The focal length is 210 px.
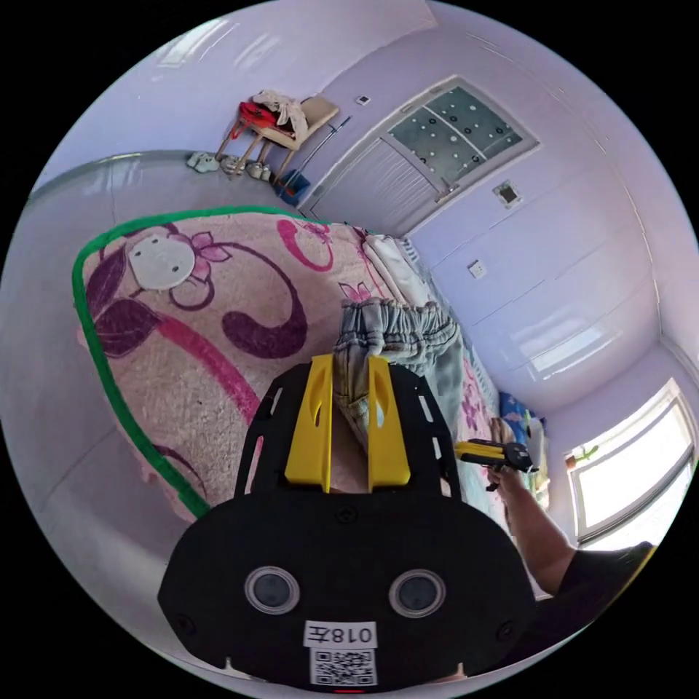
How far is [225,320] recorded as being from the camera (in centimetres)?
15.8

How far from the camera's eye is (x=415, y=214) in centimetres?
130.4

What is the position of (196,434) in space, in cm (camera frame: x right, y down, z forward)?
(-11.2, 5.6, 11.6)

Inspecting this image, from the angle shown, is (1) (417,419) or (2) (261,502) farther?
(1) (417,419)

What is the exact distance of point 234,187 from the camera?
1.102 meters

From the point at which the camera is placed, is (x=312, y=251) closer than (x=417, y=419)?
No

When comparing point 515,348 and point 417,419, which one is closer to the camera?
point 417,419

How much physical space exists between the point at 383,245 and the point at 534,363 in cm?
180.0

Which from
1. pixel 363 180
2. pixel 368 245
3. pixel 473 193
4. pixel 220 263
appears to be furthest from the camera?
pixel 363 180

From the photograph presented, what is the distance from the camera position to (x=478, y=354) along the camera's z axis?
1578 mm

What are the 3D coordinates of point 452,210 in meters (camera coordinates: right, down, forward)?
(0.738, -1.071, 1.175)

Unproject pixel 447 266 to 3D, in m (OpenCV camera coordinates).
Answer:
(0.733, -0.690, 1.394)

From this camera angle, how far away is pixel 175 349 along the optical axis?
0.398 feet

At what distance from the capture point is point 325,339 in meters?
0.249

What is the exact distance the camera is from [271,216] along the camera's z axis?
0.835ft

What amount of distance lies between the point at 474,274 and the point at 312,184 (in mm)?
1574

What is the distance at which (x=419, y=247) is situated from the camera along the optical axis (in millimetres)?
1414

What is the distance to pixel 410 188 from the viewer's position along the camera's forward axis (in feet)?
3.994

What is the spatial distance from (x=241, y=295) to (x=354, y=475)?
0.214m

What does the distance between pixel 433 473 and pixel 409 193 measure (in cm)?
178.2

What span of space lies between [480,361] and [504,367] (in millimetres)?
284

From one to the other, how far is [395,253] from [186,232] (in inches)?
21.97

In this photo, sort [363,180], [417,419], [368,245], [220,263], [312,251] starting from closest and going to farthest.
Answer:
[417,419]
[220,263]
[312,251]
[368,245]
[363,180]
